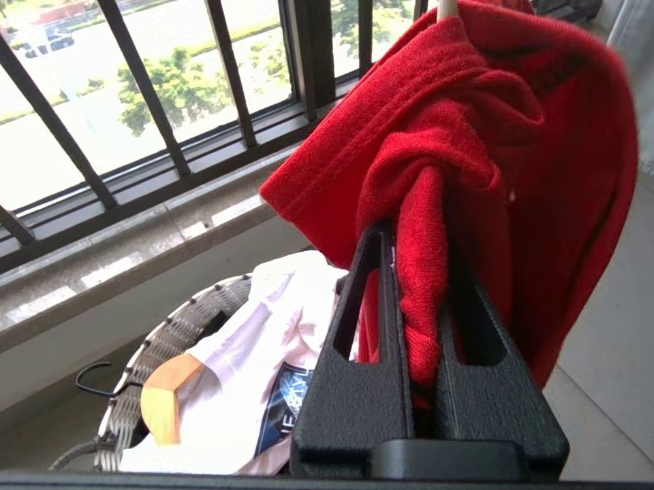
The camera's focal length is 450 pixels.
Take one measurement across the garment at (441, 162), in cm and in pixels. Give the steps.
True size ≈ 10.5 cm
Endpoints: (358, 84), (587, 297)
Size in pixels = sqrt((587 - 358)^2 + (297 - 84)^2) = 313 px
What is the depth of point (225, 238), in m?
0.804
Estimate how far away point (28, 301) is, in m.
0.666
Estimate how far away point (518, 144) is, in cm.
13.2
